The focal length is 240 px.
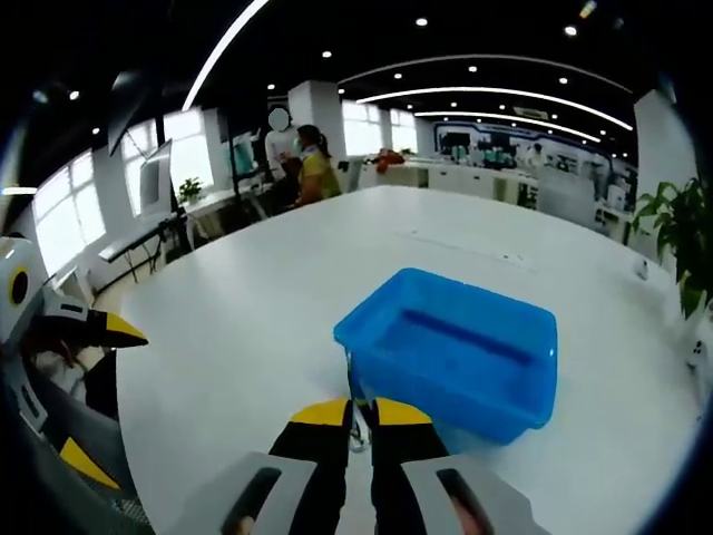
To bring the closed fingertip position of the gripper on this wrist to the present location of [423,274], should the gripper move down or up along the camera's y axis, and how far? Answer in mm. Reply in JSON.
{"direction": "up", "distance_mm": 71}

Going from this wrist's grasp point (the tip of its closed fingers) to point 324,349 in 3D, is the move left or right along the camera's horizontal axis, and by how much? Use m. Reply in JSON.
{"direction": "left", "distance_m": 0.039}

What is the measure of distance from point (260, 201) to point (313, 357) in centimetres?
221.0

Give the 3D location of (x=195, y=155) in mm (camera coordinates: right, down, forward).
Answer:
(-2934, -2303, 2976)

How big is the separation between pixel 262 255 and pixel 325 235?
0.480 feet

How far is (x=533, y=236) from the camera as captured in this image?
46.0 cm

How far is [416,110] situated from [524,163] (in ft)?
10.43

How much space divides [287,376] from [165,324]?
0.24 m

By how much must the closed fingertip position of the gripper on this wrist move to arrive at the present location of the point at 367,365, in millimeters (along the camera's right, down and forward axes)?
(1, -2, 41)

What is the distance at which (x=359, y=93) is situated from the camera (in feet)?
12.94

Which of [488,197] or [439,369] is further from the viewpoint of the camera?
[488,197]

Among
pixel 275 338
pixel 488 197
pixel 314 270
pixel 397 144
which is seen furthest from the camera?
pixel 397 144

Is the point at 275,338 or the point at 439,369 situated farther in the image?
the point at 275,338

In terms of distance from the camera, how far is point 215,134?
308.6 cm

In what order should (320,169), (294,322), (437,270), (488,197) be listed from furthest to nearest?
(488,197) > (320,169) > (437,270) > (294,322)

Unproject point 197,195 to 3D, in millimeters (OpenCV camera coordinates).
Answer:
(-2011, -1102, 2268)

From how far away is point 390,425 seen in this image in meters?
0.08

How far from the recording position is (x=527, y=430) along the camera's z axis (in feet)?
0.41

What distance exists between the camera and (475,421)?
12.7 cm

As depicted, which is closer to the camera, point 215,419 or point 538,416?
point 538,416

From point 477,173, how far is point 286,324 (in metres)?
2.55

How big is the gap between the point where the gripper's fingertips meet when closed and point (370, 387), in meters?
0.06

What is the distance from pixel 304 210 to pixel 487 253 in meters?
0.60

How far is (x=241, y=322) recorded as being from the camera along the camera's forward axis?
270 mm

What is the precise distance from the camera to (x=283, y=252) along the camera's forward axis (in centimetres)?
45.2

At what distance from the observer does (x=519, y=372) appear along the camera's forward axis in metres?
0.17

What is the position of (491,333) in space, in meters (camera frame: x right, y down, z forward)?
(0.132, 0.050, 0.206)
